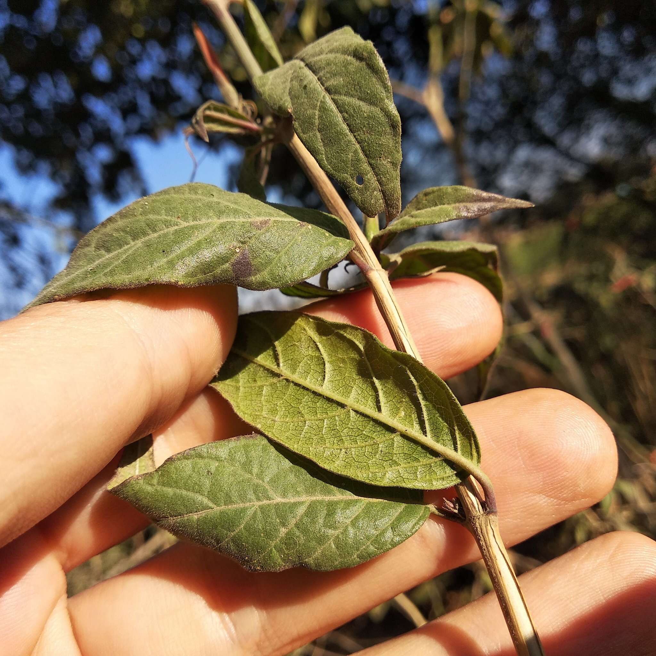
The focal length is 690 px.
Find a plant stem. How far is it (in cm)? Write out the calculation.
Position in the image: (404, 344)
Edges: (225, 0), (542, 652)
Size in pixels = √((542 − 225)² + (652 − 0)²) = 725 px
Real size ≈ 11.5 cm
Depth = focal length × real size ÷ size in pixels = 690 × 11.5 ÷ 725 = 10.9 cm
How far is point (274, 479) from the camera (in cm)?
10.6
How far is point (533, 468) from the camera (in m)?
0.129
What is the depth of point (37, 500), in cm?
10.3
